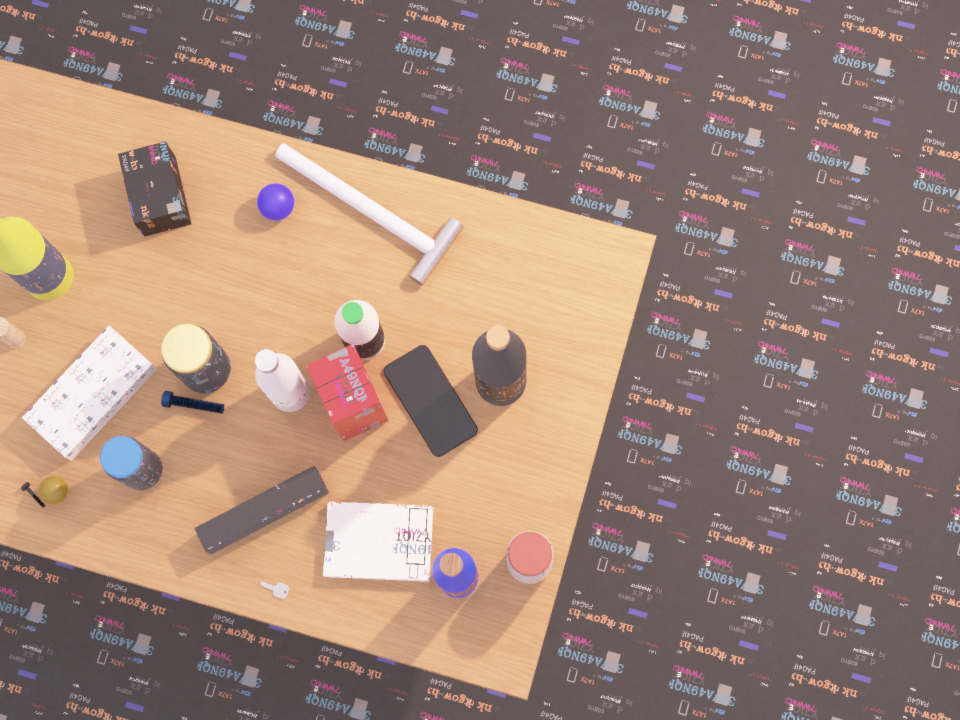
Input: Work out how far the ball at <53, 490> is from the hammer at <379, 214>. Answer in a sentence.
Output: They're about 2 ft apart.
Input: Guess how far the hammer at <379, 214> is from the lens. Tell me briefly.
Output: About 8 ft from the camera.
Input: Is the jar at <195, 358> out past 5.4 ft from the camera?
Output: Yes.
Input: distance camera the bottle at <281, 381>
Tell me briefly.
Output: About 7 ft from the camera.
Input: How far away from the viewer does the ball at <53, 490> sit? Tell me briefly.
Output: Roughly 8 ft.
Input: Pick the nearer of the spot at <169, 226> and the spot at <808, 49>. Tell me briefly.
Output: The spot at <169, 226>.
Input: Say the depth of the spot at <474, 20>. Tell me briefly.
Output: 10 ft, roughly.
